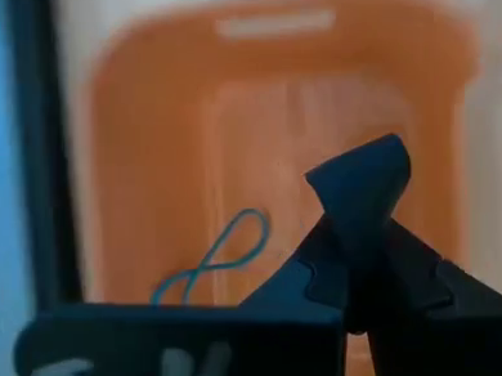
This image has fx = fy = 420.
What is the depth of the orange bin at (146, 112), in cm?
16.4
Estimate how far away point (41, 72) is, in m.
0.244
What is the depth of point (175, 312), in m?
0.037
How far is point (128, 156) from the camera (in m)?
0.174
